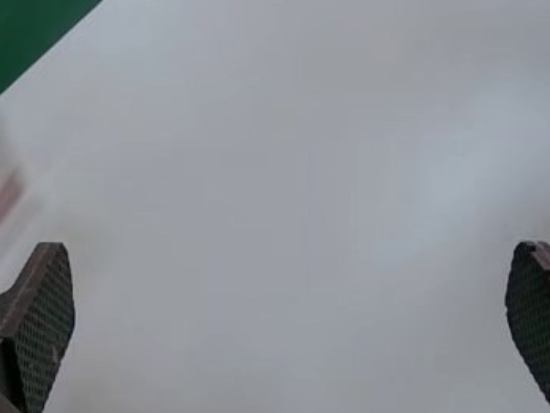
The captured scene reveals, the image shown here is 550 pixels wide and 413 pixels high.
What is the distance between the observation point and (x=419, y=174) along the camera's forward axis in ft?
1.87

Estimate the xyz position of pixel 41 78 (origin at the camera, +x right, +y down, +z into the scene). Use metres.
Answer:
(-0.178, -0.097, 0.516)

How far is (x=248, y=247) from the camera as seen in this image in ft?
1.67

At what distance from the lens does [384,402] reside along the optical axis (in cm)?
49.3

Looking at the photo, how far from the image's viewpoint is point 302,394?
480mm

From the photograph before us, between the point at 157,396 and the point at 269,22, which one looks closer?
the point at 157,396

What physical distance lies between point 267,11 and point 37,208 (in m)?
0.26

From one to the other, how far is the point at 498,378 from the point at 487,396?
0.02 metres

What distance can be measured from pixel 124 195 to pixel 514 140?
33.6cm

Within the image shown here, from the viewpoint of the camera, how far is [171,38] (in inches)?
21.96

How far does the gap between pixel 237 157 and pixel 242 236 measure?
0.211 ft

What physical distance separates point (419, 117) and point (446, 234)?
10.4 centimetres

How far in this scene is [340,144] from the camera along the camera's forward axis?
0.56m

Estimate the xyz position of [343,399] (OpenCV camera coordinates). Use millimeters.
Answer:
(48, 136, 486)

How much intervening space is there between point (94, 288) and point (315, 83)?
9.75 inches

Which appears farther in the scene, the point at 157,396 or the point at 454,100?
the point at 454,100

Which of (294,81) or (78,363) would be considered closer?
(78,363)

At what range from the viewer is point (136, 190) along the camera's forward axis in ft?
1.65

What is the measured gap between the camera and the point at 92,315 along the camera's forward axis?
0.46 meters

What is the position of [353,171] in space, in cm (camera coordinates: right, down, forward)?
(6.1, -2.7, 55.5)

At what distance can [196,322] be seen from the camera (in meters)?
0.48
